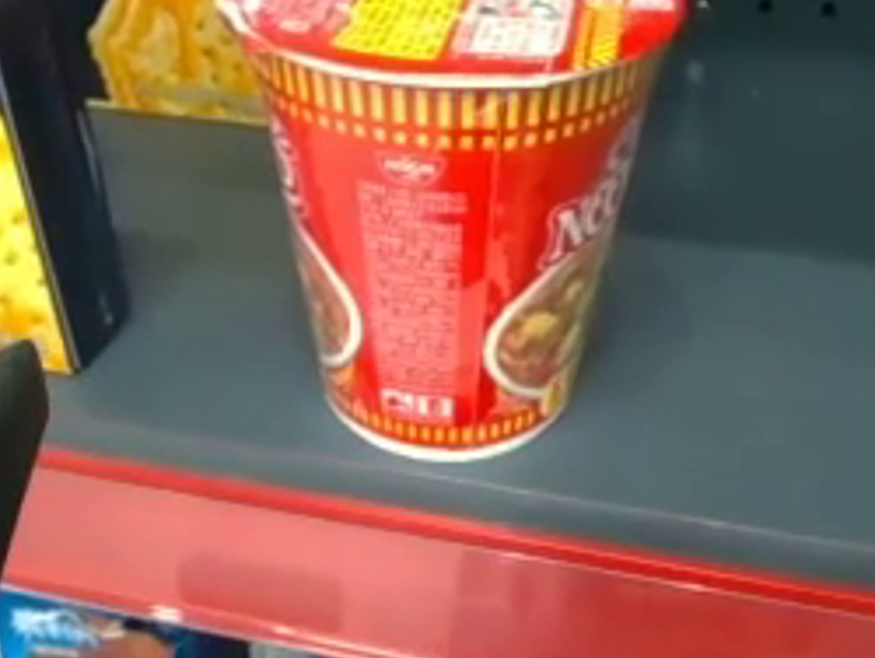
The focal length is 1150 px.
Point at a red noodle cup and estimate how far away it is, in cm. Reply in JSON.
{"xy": [463, 176], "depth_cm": 22.2}
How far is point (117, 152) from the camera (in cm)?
39.6
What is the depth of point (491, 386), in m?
0.264
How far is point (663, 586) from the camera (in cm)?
26.0
